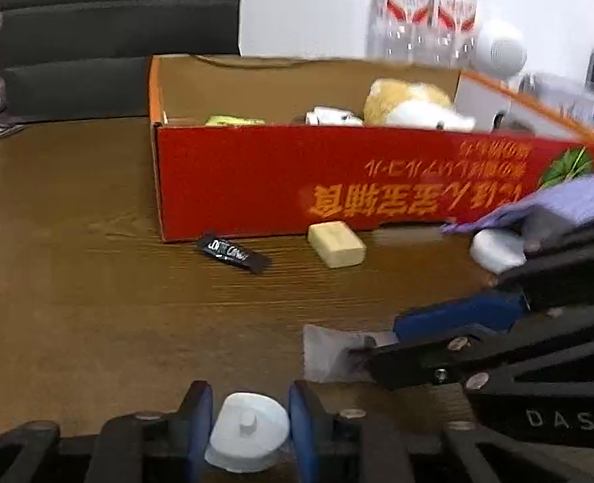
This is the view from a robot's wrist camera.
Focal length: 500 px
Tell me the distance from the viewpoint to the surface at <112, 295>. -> Roughly 23.3 cm from the viewpoint.
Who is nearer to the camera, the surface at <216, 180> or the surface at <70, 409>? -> The closer one is the surface at <70, 409>.
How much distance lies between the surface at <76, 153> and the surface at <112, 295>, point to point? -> I get 21.5 cm.
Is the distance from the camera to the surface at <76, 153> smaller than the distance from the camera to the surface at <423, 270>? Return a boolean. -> False
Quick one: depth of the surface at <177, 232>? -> I'd say 27.5 cm.
